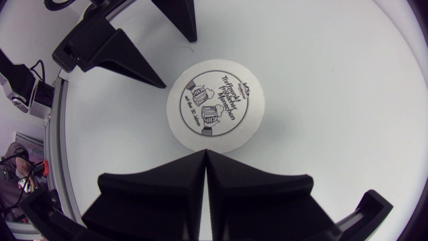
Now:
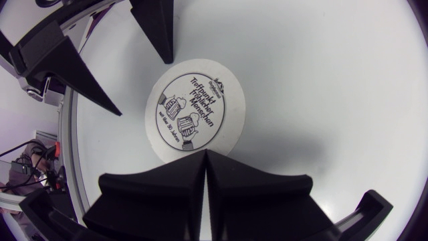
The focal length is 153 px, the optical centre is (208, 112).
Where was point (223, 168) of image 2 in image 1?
on the gripper
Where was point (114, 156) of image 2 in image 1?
hidden
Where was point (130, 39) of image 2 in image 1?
hidden
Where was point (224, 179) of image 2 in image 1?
on the gripper
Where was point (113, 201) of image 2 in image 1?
on the gripper
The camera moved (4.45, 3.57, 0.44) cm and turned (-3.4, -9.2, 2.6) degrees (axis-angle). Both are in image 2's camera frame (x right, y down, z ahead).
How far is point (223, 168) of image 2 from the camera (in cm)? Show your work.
Same point in image 1: it moves with the camera, so can't triangulate
Estimated depth: about 8.1 cm
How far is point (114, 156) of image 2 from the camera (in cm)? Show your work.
Same point in image 1: hidden, so can't triangulate
Estimated depth: about 16.7 cm
